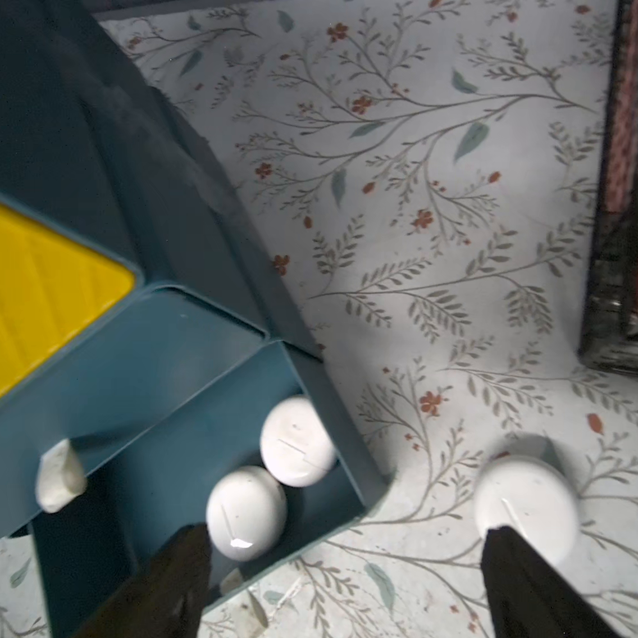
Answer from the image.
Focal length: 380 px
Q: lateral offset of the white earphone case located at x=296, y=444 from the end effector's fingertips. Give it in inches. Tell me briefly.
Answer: Maybe 1.3 in to the left.
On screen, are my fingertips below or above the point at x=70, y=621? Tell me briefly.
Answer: The fingertips appear above the point at x=70, y=621 in the picture.
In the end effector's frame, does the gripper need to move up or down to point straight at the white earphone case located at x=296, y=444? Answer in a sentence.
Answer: You'd move down.
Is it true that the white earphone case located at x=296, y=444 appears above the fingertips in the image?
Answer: Yes.
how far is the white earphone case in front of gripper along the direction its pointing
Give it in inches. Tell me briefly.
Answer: 4.1 in.
